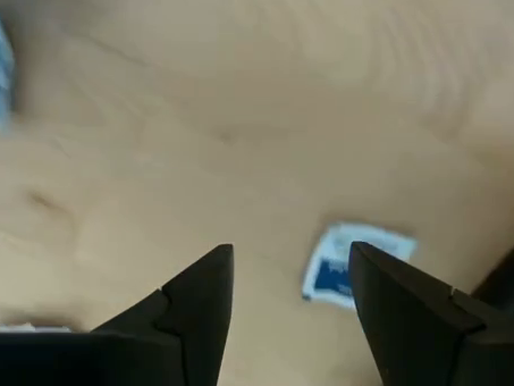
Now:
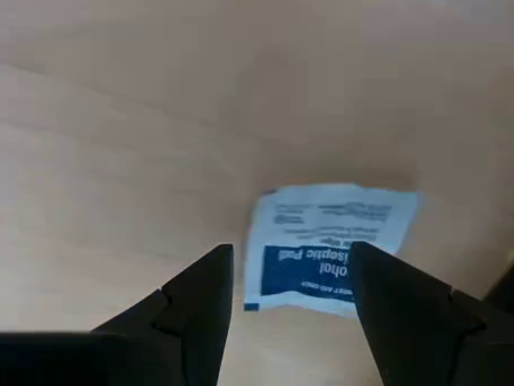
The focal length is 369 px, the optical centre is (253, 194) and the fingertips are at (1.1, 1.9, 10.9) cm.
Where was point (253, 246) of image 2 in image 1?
[314, 261]
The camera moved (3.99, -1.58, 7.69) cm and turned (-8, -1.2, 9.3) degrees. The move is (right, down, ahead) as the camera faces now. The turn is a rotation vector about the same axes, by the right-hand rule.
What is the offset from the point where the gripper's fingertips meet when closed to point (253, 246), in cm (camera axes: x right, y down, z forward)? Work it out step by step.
Match in image 1: (314, 261)
Lens distortion: small
With the camera's turn undone = (314, 261) rotated by (8, 1.2, -9.3) degrees = (327, 198)
Shift in x = 327 - 253 = 74 px
Pixels from centre = 327 - 253 = 74 px
Depth = (focal length * move right - pixels from centre * move ahead) / shift = (369 * 3.99 - 74 * 7.69) / 74 = (1472.31 - 569.06) / 74 = 903.25 / 74 = 12.2 cm
Right of the camera = (x - centre x) * depth / focal length = (253 - 253) * 12.2 / 369 = 0.0 cm
Down from the camera = (y - centre y) * depth / focal length = (246 - 194) * 12.2 / 369 = 1.7 cm
From the fingertips = (right, down, depth) - fingertips = (0.0, 1.7, 12.2) - (1.1, 1.9, 10.9) = (-1.1, -0.2, 1.3) cm
Would the fingertips close on that exact spot? maybe
